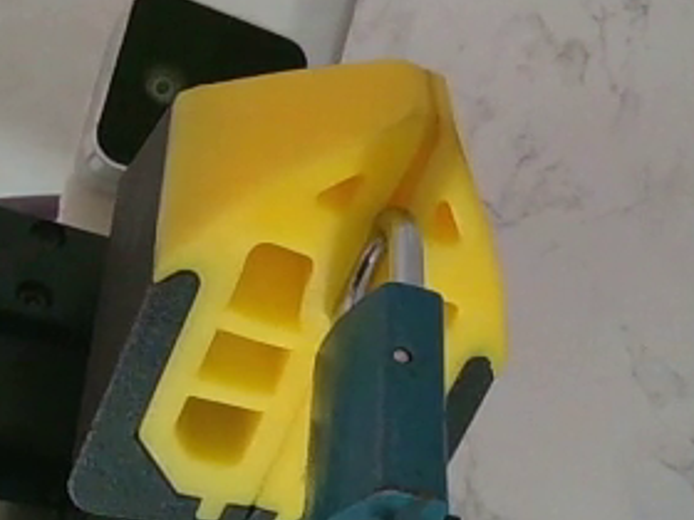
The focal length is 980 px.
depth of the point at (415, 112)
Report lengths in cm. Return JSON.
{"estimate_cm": 11.9}
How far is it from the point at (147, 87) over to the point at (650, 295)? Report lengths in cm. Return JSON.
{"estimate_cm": 16.5}
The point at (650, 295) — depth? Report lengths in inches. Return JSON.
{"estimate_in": 11.4}
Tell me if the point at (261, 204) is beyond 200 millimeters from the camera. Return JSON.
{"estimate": false}
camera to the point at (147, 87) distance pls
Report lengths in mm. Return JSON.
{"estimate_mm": 201}
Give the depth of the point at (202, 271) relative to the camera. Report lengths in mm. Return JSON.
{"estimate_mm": 120}
